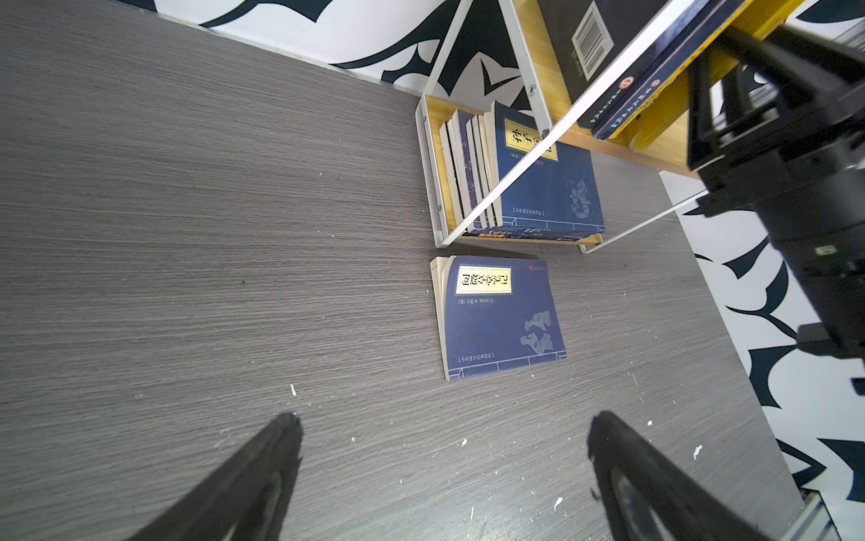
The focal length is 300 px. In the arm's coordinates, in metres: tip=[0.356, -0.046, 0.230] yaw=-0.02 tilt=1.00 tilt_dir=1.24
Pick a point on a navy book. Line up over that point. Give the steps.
Navy book: pixel (500, 331)
Going straight down, the gripper lands at: (336, 426)
Offset right in the image ≈ 0.180 m
Offset up in the image ≈ 0.095 m
Image right, in the arm's axes = (cos(yaw), sin(yaw)) = (cos(-0.02), sin(-0.02)) = (1.000, -0.020)
Image up, in the arm's axes = (-sin(yaw), cos(yaw)) = (0.020, 1.000)
Move = offset right × image right + offset up × image up = 0.180 × (1.000, -0.020) + 0.095 × (0.020, 1.000) = (0.182, 0.091) m
Target = tip + move = (0.356, -0.046) + (0.182, 0.091) = (0.538, 0.045) m
Distance to move = √(0.182² + 0.091²) = 0.203 m
Lined up already (within 0.02 m)? 0.203 ≥ 0.02, so no
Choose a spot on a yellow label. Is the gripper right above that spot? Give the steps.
Yellow label: pixel (479, 280)
Going straight down, the gripper lands at: (336, 426)
Offset right in the image ≈ 0.142 m
Offset up in the image ≈ 0.145 m
Image right, in the arm's axes = (cos(yaw), sin(yaw)) = (cos(-0.02), sin(-0.02)) = (1.000, -0.020)
Image up, in the arm's axes = (-sin(yaw), cos(yaw)) = (0.020, 1.000)
Move = offset right × image right + offset up × image up = 0.142 × (1.000, -0.020) + 0.145 × (0.020, 1.000) = (0.145, 0.142) m
Target = tip + move = (0.356, -0.046) + (0.145, 0.142) = (0.501, 0.096) m
Distance to move = √(0.145² + 0.142²) = 0.203 m
Lined up (within 0.02 m)? 0.203 ≥ 0.02, so no
